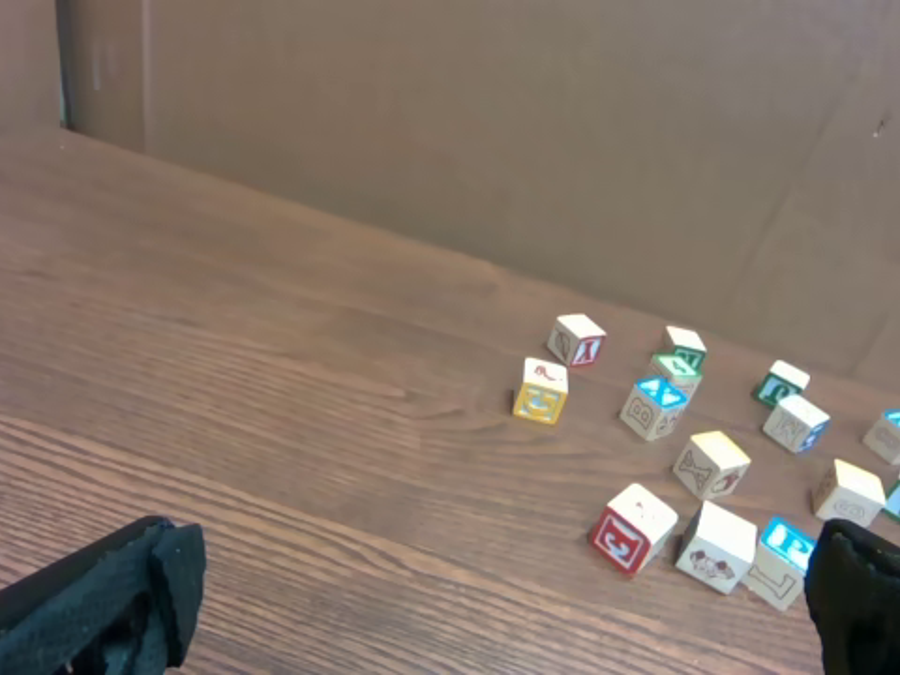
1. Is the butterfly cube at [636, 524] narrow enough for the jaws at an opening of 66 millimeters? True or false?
True.
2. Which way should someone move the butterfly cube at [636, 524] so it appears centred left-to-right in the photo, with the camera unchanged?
Left.
